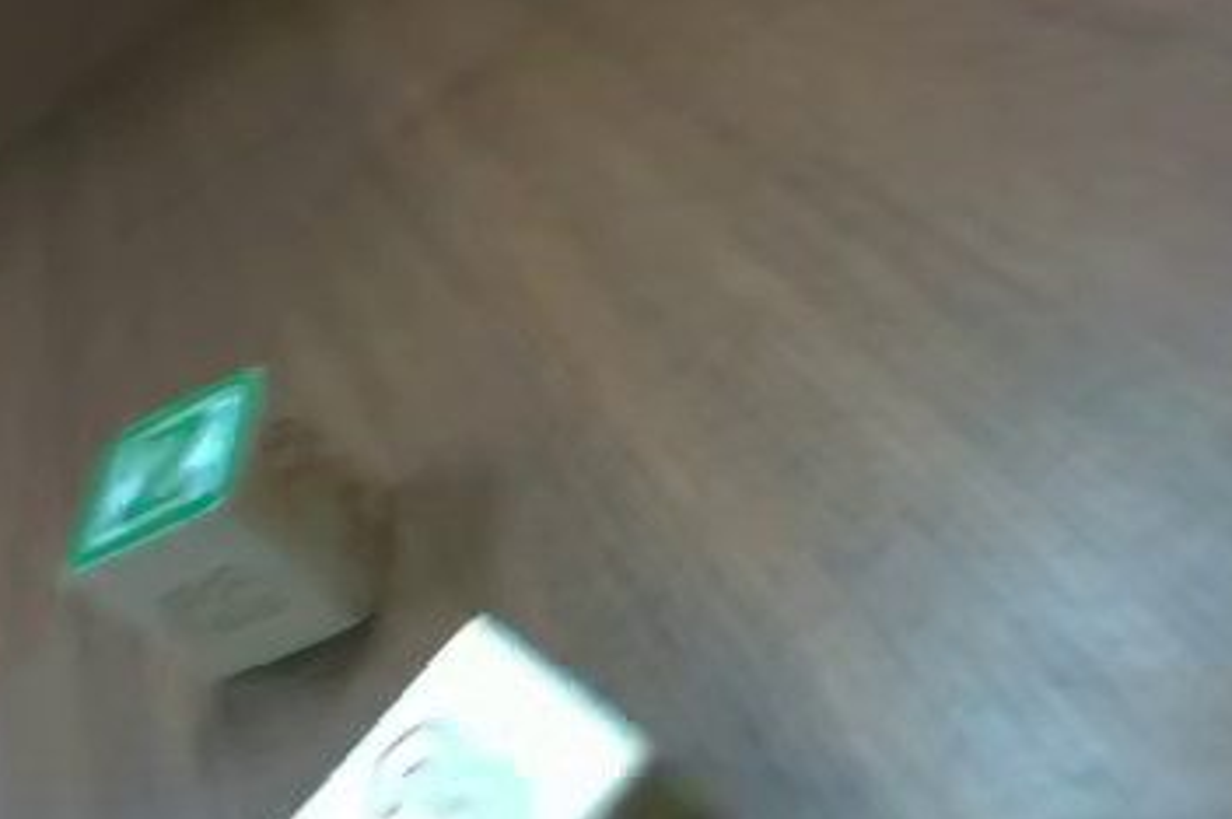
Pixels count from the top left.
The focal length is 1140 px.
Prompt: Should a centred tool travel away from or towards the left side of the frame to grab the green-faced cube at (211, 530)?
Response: Towards.

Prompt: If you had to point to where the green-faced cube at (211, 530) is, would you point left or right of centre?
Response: Left.

